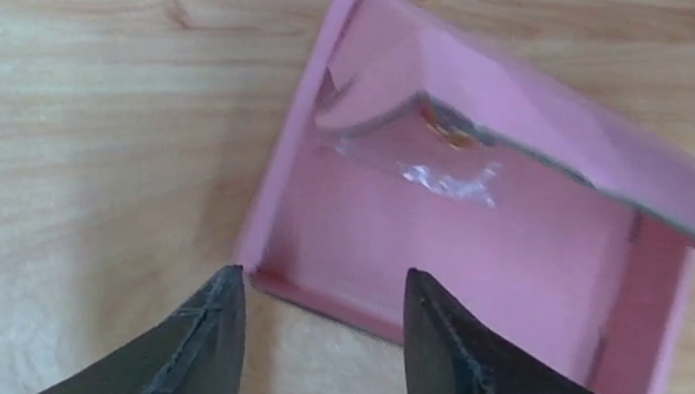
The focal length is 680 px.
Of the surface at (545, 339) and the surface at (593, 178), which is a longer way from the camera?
The surface at (545, 339) is more distant.
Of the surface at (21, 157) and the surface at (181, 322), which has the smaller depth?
The surface at (181, 322) is nearer the lens.
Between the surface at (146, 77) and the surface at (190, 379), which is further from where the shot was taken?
The surface at (146, 77) sits farther back.
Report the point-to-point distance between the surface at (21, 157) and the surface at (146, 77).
Estimated: 0.039 m.
